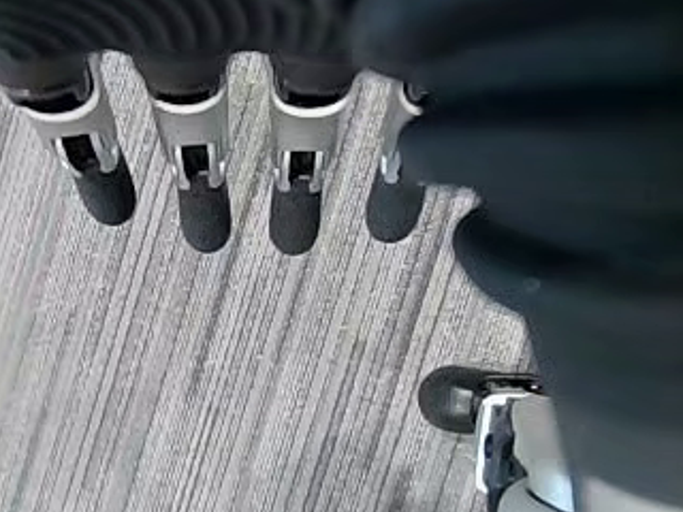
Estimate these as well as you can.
> What's the camera's distance to the spot at pixel (504, 184)? [centimeters] Return JSON.
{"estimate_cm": 6.9}
> Would you say the spot at pixel (502, 425) lies more than 70 cm from where the camera is? Return JSON.
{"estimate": false}
> Determine the additional camera distance of the spot at pixel (402, 393) over the spot at pixel (263, 39). [centimeters] Return JSON.
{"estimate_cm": 46.7}
> The spot at pixel (312, 423) is how far from the camera? [centimeters] Return JSON.
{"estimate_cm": 55.9}
